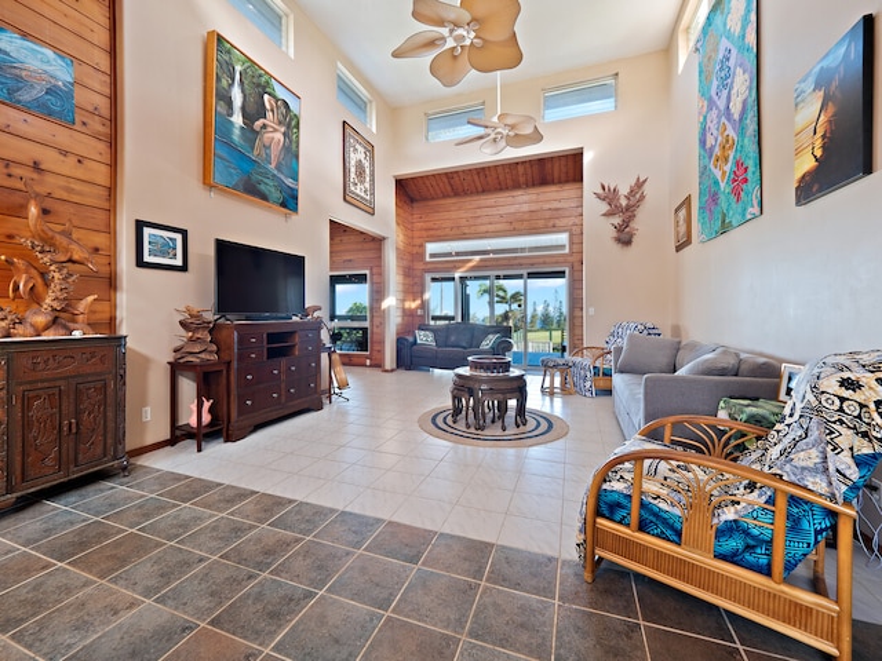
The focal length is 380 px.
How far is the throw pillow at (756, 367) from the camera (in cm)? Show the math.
Endpoints: (738, 366), (781, 368)
Physical span ≈ 27.4 cm
Apparent span = sqrt((781 - 738)^2 + (368 - 366)^2) = 43 px
Distance from the camera = focal length * physical span / apparent span = 380 * 27.4 / 43 = 242.1 cm
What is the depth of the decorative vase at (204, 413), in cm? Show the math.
Endpoints: (204, 397), (204, 426)
Physical span ≈ 26.4 cm
Apparent span = 426 - 397 = 29 px
Distance from the camera = focal length * physical span / apparent span = 380 * 26.4 / 29 = 345.9 cm
